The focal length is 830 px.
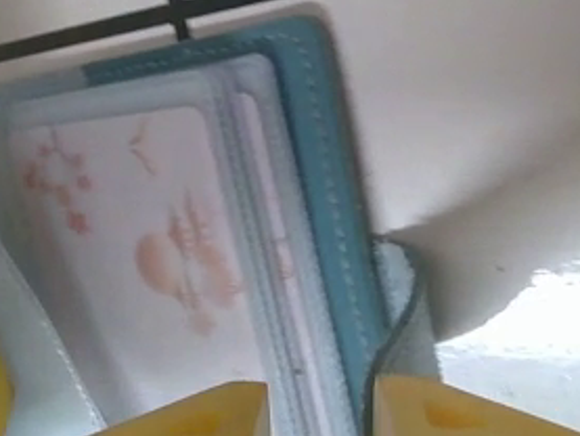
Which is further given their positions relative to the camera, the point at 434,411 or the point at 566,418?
the point at 566,418

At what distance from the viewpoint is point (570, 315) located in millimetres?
135

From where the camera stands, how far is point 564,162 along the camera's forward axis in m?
0.126

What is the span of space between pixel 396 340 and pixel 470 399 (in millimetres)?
55

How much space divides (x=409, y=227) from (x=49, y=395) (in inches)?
3.17

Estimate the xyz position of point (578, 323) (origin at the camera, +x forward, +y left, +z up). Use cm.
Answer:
(13.5, -4.6, -1.7)

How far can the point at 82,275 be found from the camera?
0.581ft

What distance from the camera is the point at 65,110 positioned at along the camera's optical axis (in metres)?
0.165

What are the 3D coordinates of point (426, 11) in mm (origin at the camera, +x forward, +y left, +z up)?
(130, -22, 33)

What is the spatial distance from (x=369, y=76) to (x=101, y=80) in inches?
2.36

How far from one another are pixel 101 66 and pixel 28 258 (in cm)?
4.6

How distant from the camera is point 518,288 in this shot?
0.138 metres

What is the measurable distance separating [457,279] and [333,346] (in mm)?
28

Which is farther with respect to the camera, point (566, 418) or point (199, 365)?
point (199, 365)

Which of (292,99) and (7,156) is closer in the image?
(292,99)

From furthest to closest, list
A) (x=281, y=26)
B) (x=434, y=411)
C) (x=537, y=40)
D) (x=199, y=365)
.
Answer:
(x=199, y=365) → (x=281, y=26) → (x=537, y=40) → (x=434, y=411)

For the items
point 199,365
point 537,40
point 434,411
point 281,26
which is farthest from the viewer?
point 199,365

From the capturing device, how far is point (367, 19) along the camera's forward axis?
13.5cm

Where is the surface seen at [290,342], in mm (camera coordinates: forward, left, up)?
(159, 0, -23)

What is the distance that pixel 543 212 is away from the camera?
13.1cm

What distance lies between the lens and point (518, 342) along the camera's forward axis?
0.464 feet

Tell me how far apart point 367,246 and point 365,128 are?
0.021 m

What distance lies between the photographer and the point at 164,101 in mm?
153
